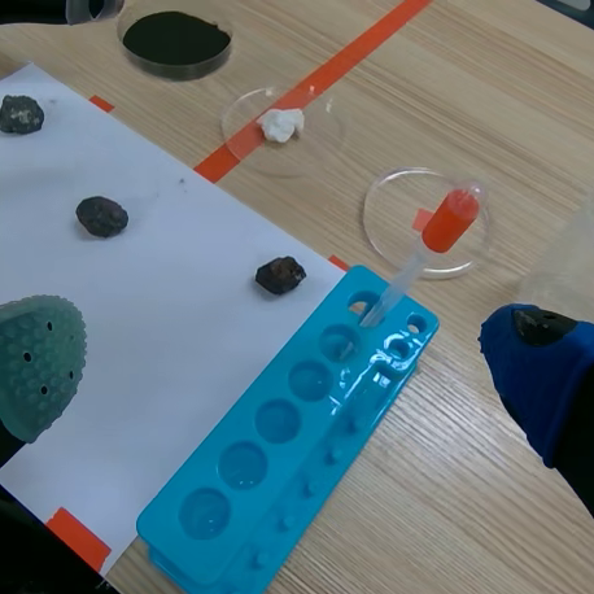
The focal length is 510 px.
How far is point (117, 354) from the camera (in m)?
0.283
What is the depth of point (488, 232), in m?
0.356
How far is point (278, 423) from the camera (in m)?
0.208
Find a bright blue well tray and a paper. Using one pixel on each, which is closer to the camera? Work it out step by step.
Bright blue well tray: pixel (227, 519), depth ≈ 18.7 cm
Paper: pixel (184, 331), depth ≈ 29.5 cm
Compare the depths: 18.7 < 29.5
Answer: bright blue well tray
